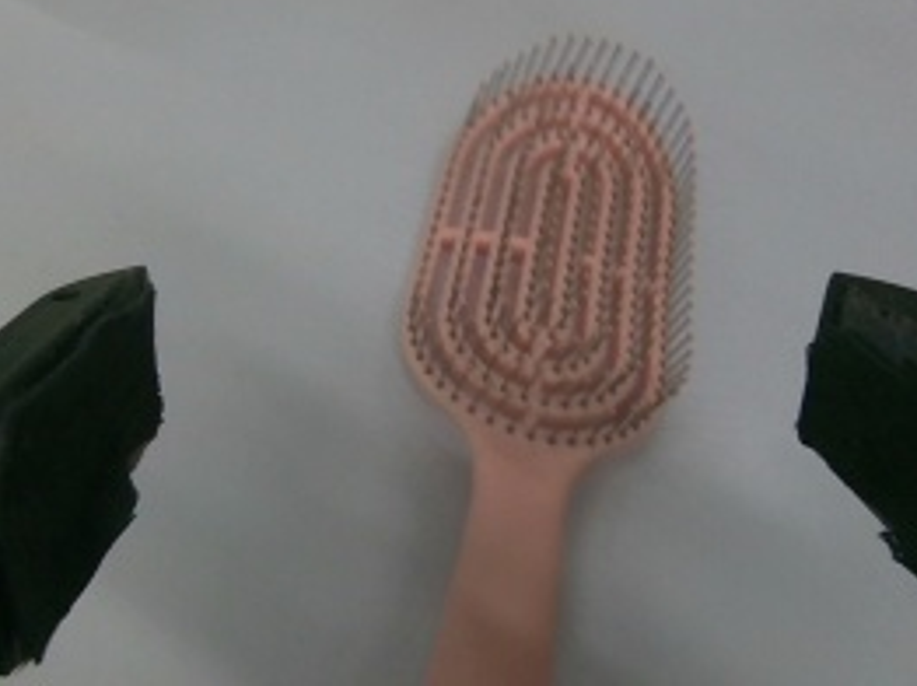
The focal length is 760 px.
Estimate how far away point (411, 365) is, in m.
0.19
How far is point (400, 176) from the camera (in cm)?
23.1
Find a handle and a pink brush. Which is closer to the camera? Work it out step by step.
Handle: at (498, 631), depth ≈ 15.2 cm
Pink brush: at (547, 309), depth ≈ 20.0 cm
Compare the depths: 15.2 < 20.0
Closer: handle
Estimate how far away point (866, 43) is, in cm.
28.4
